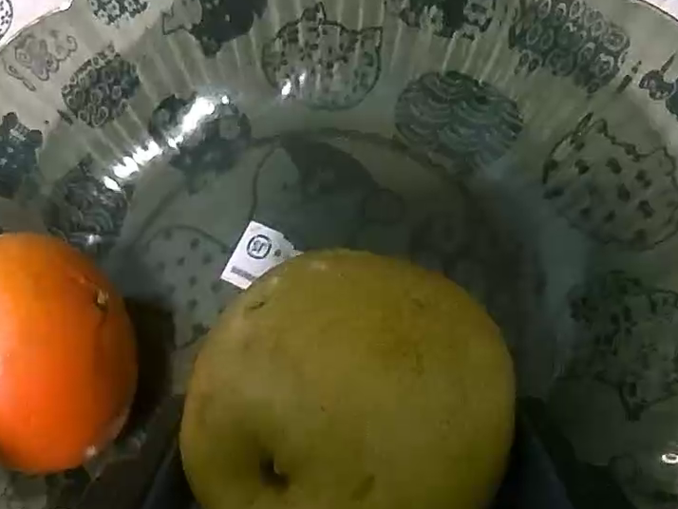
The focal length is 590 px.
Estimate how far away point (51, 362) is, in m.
0.125
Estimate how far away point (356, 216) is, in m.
0.176
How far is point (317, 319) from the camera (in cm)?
9.5
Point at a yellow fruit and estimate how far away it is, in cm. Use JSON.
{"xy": [345, 431], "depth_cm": 8.5}
